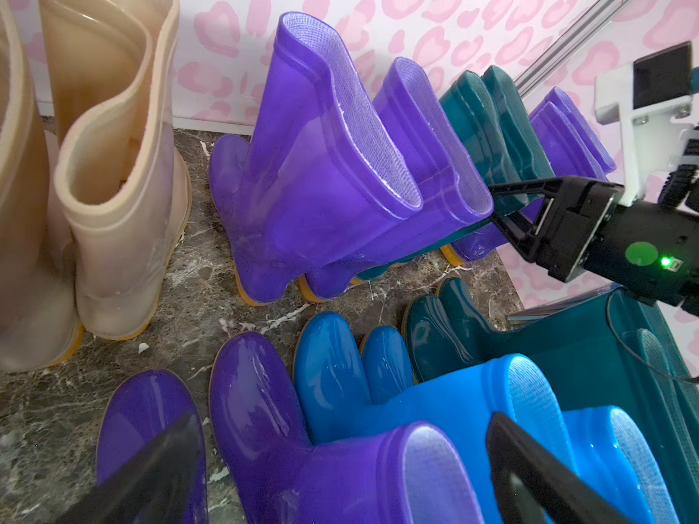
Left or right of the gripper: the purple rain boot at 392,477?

right

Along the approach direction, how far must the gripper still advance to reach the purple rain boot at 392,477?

0.7cm

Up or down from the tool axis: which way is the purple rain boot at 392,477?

down

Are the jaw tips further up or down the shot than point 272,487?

up

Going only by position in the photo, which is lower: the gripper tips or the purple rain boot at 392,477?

the purple rain boot at 392,477

